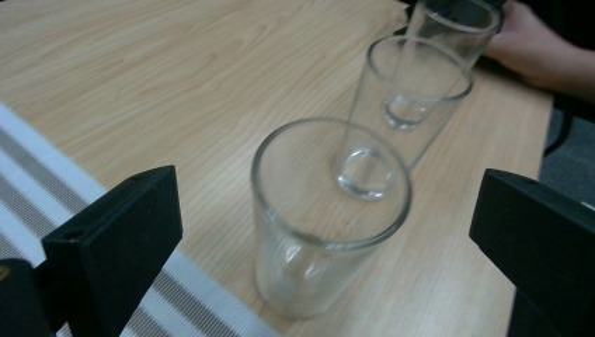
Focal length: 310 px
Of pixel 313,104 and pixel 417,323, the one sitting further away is pixel 313,104.
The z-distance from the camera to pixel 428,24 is 22.5 cm.
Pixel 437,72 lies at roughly 19.3 cm from the camera.
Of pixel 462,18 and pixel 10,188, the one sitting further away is pixel 462,18.
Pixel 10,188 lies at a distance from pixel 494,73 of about 50.9 cm.
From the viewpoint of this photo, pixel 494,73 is 38.9 cm away.
